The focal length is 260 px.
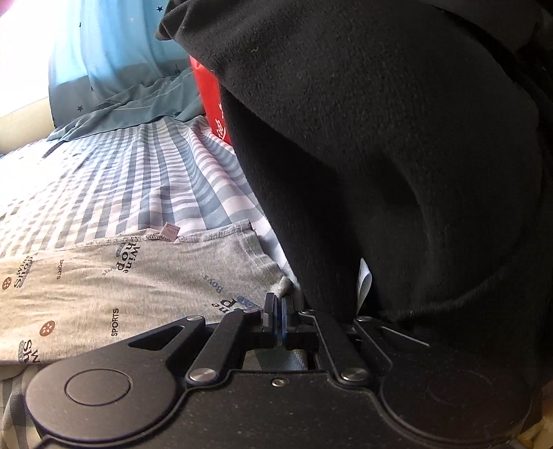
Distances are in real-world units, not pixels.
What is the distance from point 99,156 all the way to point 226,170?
380 mm

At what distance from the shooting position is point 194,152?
37.1cm

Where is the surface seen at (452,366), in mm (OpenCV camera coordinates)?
(46, 34, 51)

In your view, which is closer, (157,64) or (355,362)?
(355,362)

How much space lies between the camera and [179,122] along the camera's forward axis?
66.8 centimetres

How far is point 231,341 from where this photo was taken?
0.239 feet

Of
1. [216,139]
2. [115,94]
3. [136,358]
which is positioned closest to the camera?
[136,358]

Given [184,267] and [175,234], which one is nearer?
[184,267]

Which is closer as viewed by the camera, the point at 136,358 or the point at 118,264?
the point at 136,358

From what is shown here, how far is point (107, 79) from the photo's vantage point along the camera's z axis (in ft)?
3.098

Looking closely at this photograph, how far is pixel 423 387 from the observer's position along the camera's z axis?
4.6 centimetres

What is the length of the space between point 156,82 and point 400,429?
4.802 feet

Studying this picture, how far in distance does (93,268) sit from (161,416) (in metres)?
0.187

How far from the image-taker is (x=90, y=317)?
0.138 meters

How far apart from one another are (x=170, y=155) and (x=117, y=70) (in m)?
1.114

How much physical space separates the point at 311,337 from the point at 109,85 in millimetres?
1521

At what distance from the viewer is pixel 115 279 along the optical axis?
6.69 inches

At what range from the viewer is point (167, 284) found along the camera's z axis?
17.1 cm

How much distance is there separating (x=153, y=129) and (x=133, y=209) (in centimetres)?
50.6

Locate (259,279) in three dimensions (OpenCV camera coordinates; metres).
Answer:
(-0.014, 0.029, 0.177)

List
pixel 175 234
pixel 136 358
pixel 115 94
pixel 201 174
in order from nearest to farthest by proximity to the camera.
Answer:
pixel 136 358
pixel 175 234
pixel 201 174
pixel 115 94

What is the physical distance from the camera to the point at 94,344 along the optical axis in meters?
0.124

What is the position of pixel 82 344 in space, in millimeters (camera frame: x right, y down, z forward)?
(-128, 69, 121)
